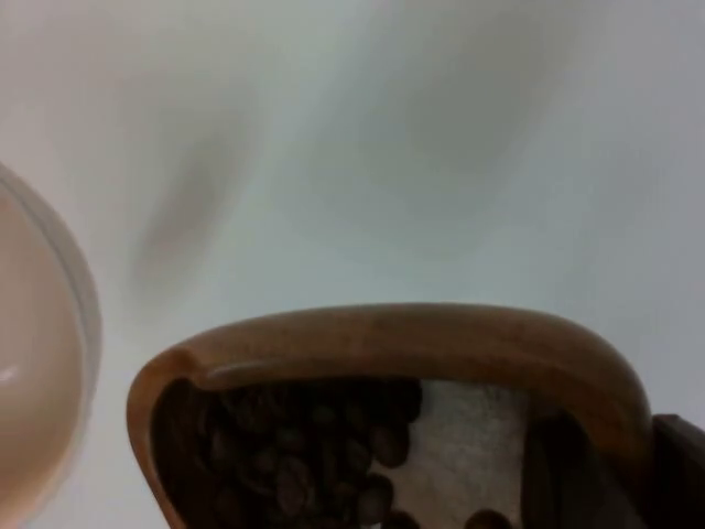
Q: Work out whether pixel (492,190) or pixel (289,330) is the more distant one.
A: pixel (492,190)
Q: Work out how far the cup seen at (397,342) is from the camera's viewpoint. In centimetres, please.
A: It's 10.0 centimeters away.
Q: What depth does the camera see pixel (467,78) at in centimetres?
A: I'd say 34.1 centimeters.
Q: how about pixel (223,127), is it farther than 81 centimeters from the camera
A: No
